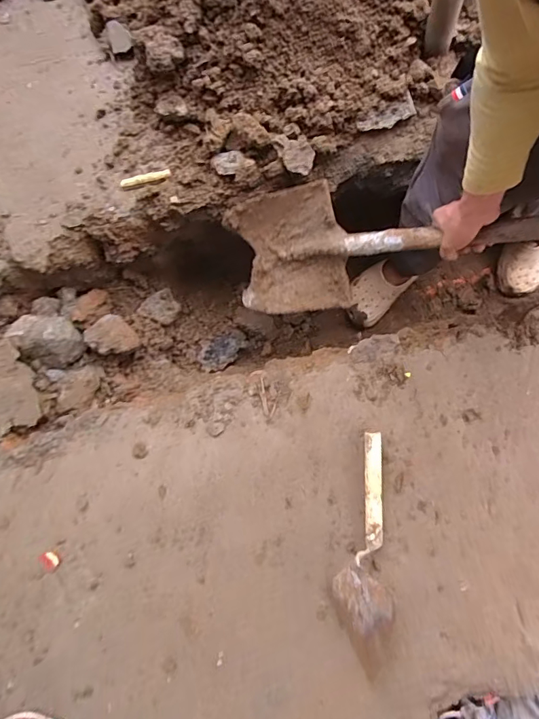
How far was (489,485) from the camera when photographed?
0.724m

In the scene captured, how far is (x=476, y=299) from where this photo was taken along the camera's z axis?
3.803 feet

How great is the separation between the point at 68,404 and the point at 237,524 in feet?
1.377

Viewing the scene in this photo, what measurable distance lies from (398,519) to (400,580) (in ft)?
0.261

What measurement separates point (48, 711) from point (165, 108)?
3.097ft

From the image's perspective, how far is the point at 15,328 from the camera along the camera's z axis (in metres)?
0.916

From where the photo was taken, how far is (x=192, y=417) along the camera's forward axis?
33.44 inches

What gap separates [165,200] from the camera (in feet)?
2.757

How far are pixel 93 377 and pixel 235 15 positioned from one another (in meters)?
0.722

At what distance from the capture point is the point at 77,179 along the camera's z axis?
85.9cm

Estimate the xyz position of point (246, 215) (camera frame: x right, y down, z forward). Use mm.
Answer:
(-42, -275, 845)

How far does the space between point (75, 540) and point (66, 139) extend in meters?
0.692

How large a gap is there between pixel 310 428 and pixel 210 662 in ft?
1.167

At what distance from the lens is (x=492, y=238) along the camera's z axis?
2.016 ft

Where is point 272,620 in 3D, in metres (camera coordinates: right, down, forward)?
(0.012, 0.369, 0.775)

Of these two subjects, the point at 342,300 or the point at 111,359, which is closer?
the point at 342,300

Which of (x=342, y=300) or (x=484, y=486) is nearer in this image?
(x=484, y=486)

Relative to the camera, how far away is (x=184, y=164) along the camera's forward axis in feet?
2.733

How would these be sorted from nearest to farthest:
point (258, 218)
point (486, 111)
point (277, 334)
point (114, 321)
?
point (486, 111) < point (258, 218) < point (114, 321) < point (277, 334)

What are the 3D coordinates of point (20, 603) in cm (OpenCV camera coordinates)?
(-36.4, 34.7, 83.0)

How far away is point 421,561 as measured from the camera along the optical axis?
0.740 metres

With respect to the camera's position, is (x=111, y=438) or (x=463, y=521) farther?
(x=111, y=438)

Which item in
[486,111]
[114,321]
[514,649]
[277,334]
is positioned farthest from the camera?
[277,334]
